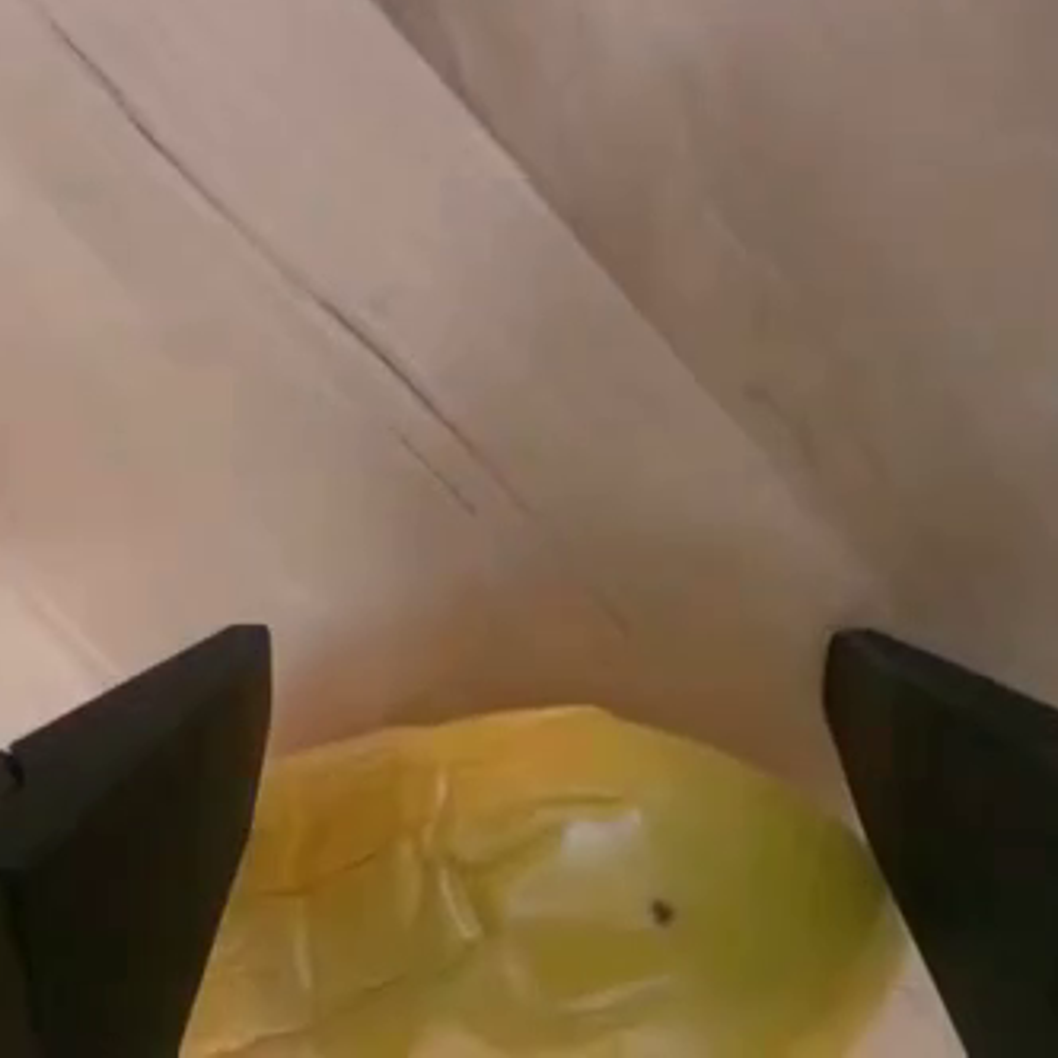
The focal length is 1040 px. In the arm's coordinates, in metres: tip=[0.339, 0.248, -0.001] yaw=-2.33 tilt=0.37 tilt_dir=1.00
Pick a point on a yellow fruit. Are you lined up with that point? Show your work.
Yellow fruit: pixel (549, 871)
Where the gripper would land: (601, 618)
Error right in the picture ≈ 0.002 m
Error up in the picture ≈ -0.015 m
Picture right, in the arm's axes = (cos(yaw), sin(yaw)) = (cos(-2.33), sin(-2.33)) = (-0.688, -0.725)
Picture up, in the arm's axes = (-sin(yaw), cos(yaw)) = (0.725, -0.688)
Move = error right × picture right + error up × picture up = 0.002 × (-0.688, -0.725) + (-0.015) × (0.725, -0.688) = (-0.012, 0.009) m
Goal = tip + move = (0.339, 0.248) + (-0.012, 0.009) = (0.327, 0.257) m
Distance to move = √((-0.012)² + 0.009²) = 0.015 m
Lined up (within 0.02 m)? 0.015 < 0.02, so yes
